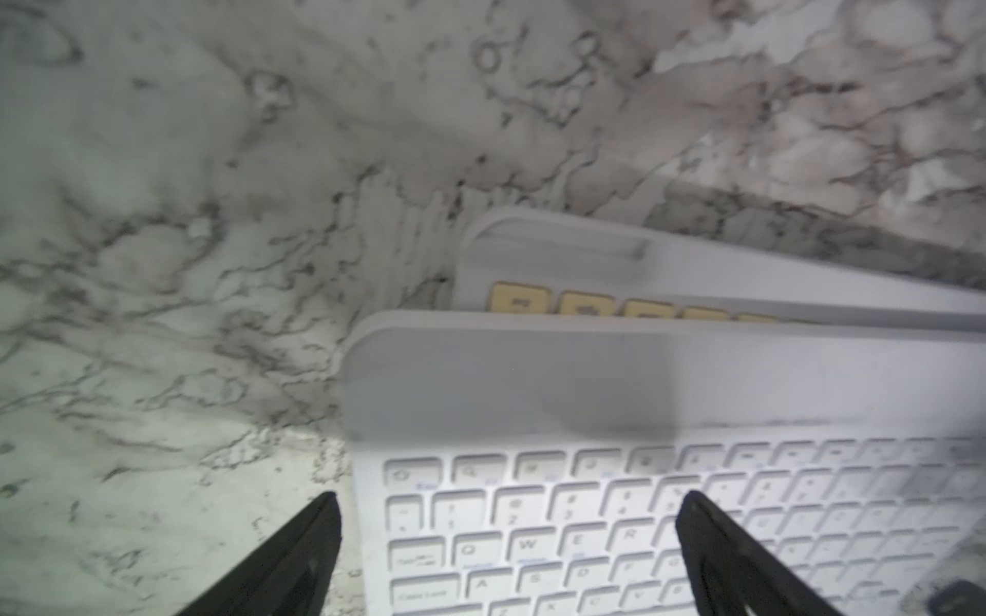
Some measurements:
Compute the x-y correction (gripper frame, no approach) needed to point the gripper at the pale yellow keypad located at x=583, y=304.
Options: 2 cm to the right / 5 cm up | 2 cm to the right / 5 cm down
2 cm to the right / 5 cm up
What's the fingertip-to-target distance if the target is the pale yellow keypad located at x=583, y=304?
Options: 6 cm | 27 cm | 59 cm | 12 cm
6 cm
